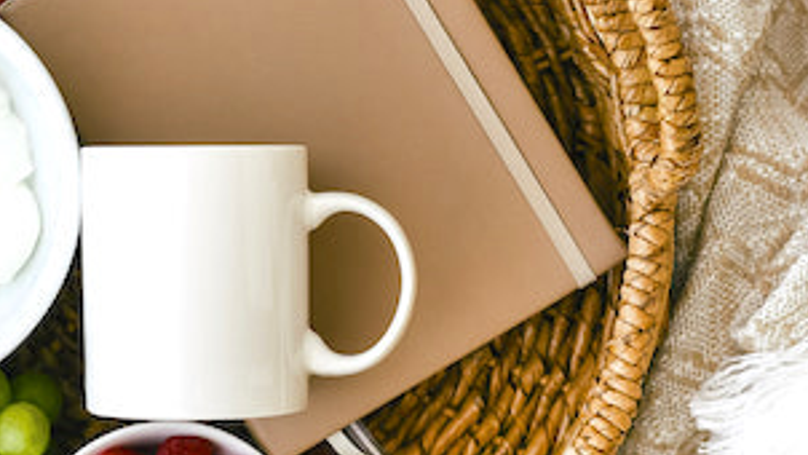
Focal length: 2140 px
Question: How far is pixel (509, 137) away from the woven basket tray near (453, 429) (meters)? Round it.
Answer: Just about 0.12 m.

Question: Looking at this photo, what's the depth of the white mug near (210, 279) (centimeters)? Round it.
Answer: 76 cm from the camera.

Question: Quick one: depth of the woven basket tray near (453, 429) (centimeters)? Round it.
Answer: The woven basket tray near (453, 429) sits about 86 cm away.

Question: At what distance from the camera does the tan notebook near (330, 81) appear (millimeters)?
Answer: The tan notebook near (330, 81) sits about 825 mm away.

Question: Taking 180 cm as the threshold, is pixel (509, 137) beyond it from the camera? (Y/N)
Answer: N

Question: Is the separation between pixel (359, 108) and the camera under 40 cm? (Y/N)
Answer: N

